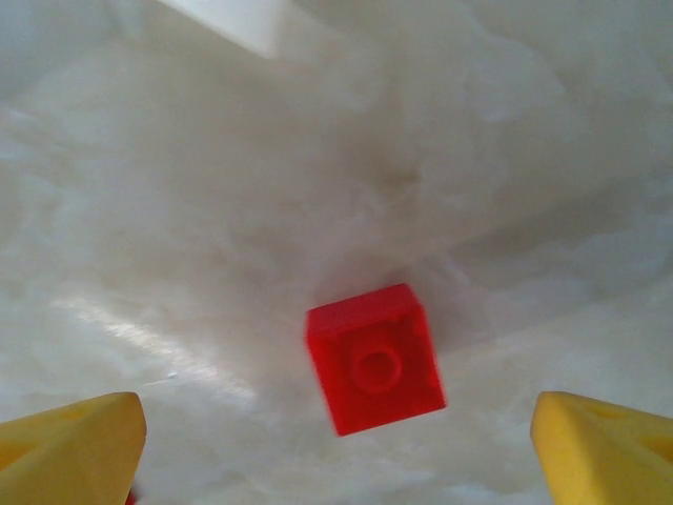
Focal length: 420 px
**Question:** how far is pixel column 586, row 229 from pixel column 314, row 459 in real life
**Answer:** Around 117 mm.

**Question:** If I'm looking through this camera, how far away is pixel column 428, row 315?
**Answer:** Around 132 mm.

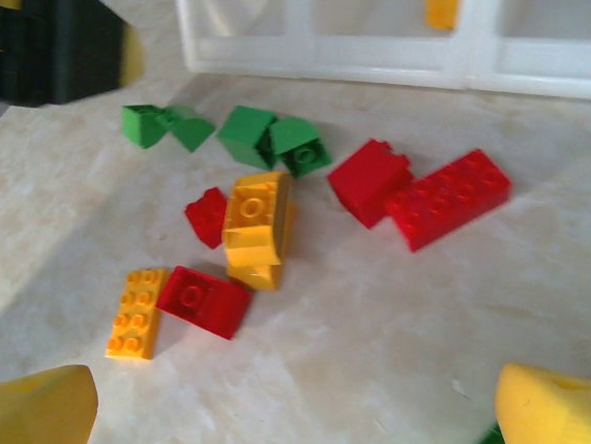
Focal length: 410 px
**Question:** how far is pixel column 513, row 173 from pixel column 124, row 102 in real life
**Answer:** Around 380 mm.

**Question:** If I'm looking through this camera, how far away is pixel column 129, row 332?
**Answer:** Around 277 mm.

